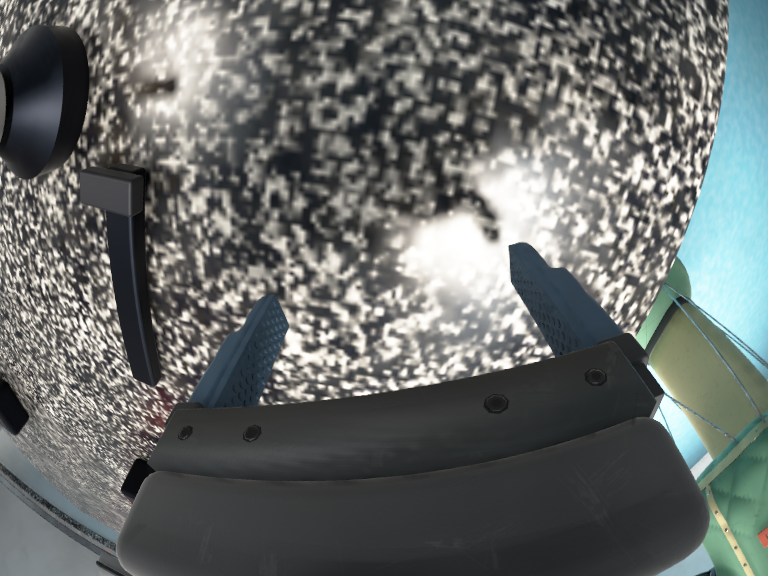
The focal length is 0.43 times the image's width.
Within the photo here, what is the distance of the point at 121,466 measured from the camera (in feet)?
1.121

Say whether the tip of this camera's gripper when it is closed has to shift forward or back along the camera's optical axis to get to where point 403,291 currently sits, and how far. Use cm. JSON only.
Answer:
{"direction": "forward", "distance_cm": 2.7}

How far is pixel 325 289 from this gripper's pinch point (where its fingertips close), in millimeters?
45

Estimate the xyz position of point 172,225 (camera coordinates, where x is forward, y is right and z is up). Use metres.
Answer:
(0.161, -0.121, 0.036)

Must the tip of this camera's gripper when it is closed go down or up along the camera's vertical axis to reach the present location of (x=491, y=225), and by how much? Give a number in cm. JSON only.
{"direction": "up", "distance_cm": 3.2}

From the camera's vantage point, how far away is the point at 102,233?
162 millimetres

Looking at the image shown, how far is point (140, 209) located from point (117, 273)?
2.19 inches

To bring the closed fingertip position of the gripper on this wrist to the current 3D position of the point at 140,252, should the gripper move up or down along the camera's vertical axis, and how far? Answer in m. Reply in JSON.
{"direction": "up", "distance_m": 0.021}

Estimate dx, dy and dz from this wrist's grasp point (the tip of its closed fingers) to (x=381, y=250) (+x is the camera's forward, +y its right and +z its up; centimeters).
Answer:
(1.6, -0.5, 1.9)

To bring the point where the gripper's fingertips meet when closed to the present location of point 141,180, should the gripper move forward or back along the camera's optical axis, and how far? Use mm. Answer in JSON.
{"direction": "back", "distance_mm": 23}

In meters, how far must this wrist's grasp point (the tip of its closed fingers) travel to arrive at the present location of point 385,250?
0.025

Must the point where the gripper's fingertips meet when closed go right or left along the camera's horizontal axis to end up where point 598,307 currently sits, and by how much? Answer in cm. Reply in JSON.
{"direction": "right", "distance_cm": 6.3}

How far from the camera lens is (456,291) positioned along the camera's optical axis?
17.9cm

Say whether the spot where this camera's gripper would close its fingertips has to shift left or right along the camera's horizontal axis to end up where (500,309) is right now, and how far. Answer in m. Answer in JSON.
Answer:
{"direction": "right", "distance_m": 0.064}

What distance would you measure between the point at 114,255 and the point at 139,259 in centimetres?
1.8

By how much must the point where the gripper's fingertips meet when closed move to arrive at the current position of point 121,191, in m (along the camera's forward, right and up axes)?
(-0.029, -0.134, 0.048)

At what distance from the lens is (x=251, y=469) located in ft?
0.178

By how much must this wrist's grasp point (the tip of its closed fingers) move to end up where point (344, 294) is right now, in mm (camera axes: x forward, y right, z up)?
(29, -25, -4)

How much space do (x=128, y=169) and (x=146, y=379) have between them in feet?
0.529

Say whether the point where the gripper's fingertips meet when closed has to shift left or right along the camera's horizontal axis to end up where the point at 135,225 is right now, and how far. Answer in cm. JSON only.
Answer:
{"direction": "left", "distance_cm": 14.5}
